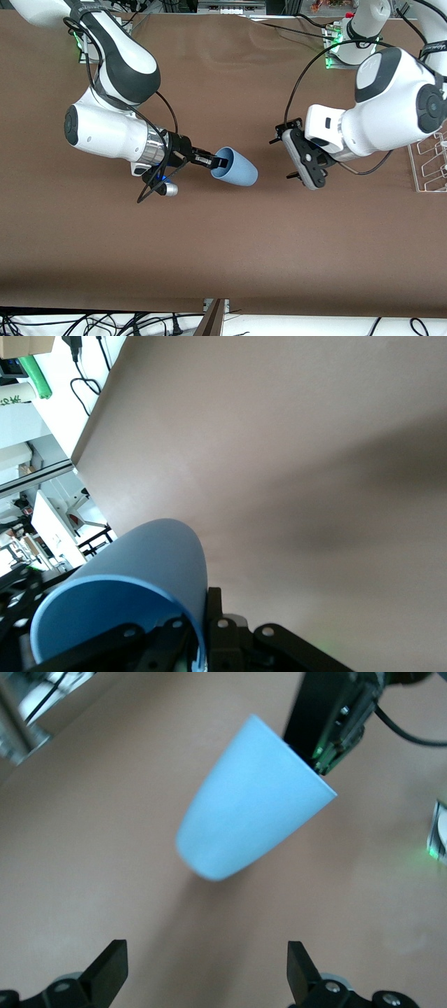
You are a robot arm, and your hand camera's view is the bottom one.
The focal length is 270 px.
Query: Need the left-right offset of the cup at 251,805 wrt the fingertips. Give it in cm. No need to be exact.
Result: Right: 3 cm
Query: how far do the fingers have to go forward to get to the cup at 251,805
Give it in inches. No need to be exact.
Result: 3 in
